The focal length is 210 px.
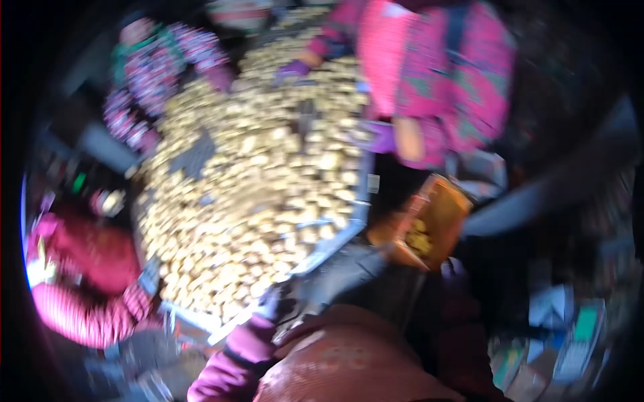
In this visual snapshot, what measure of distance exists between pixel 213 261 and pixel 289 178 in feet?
1.079

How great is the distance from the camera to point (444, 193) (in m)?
0.704

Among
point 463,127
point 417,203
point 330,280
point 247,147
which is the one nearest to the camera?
point 463,127

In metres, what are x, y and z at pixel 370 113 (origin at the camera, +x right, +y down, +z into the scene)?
(0.103, -0.292, 0.555)

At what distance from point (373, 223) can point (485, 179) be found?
0.675 m

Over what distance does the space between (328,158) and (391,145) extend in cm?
17.1

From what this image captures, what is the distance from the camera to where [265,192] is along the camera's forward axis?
1.751ft

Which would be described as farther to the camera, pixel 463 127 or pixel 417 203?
pixel 417 203

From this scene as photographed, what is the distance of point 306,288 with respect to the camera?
3.828ft

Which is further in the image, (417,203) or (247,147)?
(417,203)

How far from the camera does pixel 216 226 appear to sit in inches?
20.71

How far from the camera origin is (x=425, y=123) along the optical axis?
0.390m

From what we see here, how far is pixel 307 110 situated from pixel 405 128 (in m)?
0.355

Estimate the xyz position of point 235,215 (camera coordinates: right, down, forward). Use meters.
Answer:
(-0.279, 0.009, 0.526)

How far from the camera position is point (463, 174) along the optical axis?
0.820 meters

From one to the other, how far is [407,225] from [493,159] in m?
0.552

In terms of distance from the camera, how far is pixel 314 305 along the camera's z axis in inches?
45.46

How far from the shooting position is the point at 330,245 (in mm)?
470

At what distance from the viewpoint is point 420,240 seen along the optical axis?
3.129ft

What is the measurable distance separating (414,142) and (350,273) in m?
0.945

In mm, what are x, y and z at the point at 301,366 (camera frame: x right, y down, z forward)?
(-46, 206, 215)

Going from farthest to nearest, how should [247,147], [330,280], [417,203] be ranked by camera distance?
[330,280]
[417,203]
[247,147]
